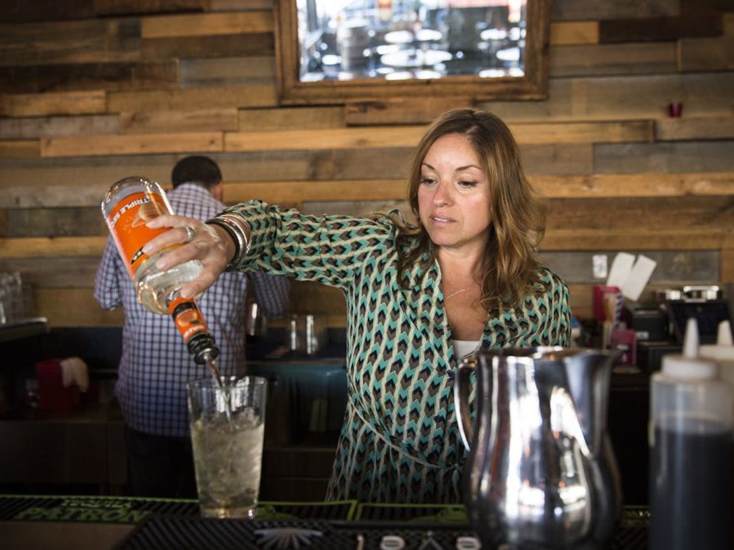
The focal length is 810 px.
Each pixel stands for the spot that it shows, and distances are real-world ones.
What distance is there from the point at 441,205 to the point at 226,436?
29.9 inches

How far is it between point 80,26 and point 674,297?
9.06ft

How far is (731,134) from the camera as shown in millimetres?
3265

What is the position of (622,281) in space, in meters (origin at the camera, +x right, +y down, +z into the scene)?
(1.05, 0.03, 3.33)

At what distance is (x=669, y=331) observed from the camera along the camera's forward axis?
3113mm

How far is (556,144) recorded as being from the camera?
132 inches

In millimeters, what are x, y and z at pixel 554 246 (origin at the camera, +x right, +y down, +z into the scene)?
(782, -117, 3370)

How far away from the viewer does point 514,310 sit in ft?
5.25

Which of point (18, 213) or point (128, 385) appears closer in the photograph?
point (128, 385)

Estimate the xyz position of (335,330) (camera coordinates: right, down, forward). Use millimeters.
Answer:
(-135, 238, 3472)

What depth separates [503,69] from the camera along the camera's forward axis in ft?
10.6

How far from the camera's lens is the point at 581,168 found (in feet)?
11.0

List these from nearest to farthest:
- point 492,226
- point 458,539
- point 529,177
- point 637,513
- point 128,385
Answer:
point 458,539
point 637,513
point 492,226
point 128,385
point 529,177

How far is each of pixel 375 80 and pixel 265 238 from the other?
201 cm

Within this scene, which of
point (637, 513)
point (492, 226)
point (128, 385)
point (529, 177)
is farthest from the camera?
point (529, 177)

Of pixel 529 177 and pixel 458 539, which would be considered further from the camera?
pixel 529 177

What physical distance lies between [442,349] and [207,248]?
0.56 m

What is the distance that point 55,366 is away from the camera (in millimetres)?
3205

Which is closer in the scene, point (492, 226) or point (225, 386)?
point (225, 386)

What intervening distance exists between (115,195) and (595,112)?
8.38 ft

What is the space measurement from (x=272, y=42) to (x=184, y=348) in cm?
143

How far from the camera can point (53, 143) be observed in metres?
3.57

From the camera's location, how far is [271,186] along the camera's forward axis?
346cm
